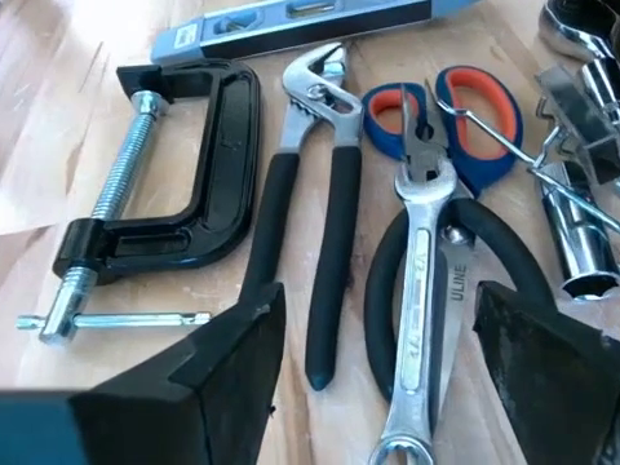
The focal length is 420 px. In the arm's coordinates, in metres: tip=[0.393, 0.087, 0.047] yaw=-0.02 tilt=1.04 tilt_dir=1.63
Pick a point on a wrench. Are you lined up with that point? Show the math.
Wrench: pixel (421, 297)
Going straight down, the gripper lands at: (391, 363)
Offset right in the image ≈ 0.012 m
Offset up in the image ≈ 0.021 m
Image right, in the arm's axes = (cos(yaw), sin(yaw)) = (cos(-0.02), sin(-0.02)) = (1.000, -0.020)
Image up, in the arm's axes = (-sin(yaw), cos(yaw)) = (0.020, 1.000)
Move = offset right × image right + offset up × image up = 0.012 × (1.000, -0.020) + 0.021 × (0.020, 1.000) = (0.012, 0.021) m
Goal = tip + move = (0.393, 0.087) + (0.012, 0.021) = (0.405, 0.108) m
Length of the move = √(0.012² + 0.021²) = 0.024 m
Lined up (within 0.02 m)? 0.024 ≥ 0.02, so no
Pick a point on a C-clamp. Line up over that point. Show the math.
C-clamp: pixel (230, 168)
Going straight down, the gripper lands at: (391, 363)
Offset right in the image ≈ -0.074 m
Offset up in the image ≈ 0.102 m
Image right, in the arm's axes = (cos(yaw), sin(yaw)) = (cos(-0.02), sin(-0.02)) = (1.000, -0.020)
Image up, in the arm's axes = (-sin(yaw), cos(yaw)) = (0.020, 1.000)
Move = offset right × image right + offset up × image up = -0.074 × (1.000, -0.020) + 0.102 × (0.020, 1.000) = (-0.072, 0.103) m
Goal = tip + move = (0.393, 0.087) + (-0.072, 0.103) = (0.321, 0.190) m
Length of the move = √((-0.072)² + 0.103²) = 0.126 m
Lined up to begin with (within 0.02 m)? 0.126 ≥ 0.02, so no
